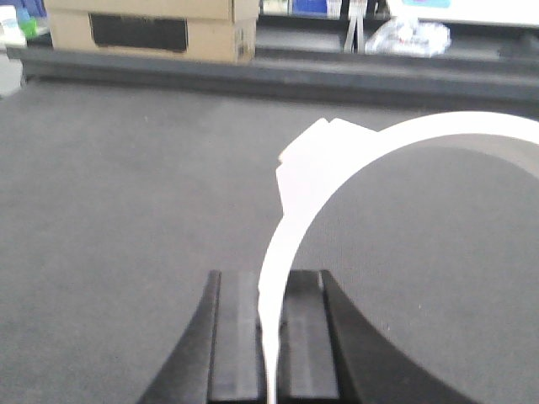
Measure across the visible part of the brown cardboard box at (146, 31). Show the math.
Physical size ≈ 50.9 cm
Edge pixels: (50, 31), (255, 31)
Size in pixels = 255 − 50 = 205 px
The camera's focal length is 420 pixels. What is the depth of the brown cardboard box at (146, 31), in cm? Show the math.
Distance from the camera = focal length × physical size ÷ size in pixels = 420 × 50.9 ÷ 205 = 104.3 cm
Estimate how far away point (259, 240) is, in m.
0.592
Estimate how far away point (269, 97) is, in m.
1.018
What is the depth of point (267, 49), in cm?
115.7
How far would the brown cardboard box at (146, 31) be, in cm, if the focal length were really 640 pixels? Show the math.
Distance from the camera = focal length × physical size ÷ size in pixels = 640 × 50.9 ÷ 205 = 158.9 cm
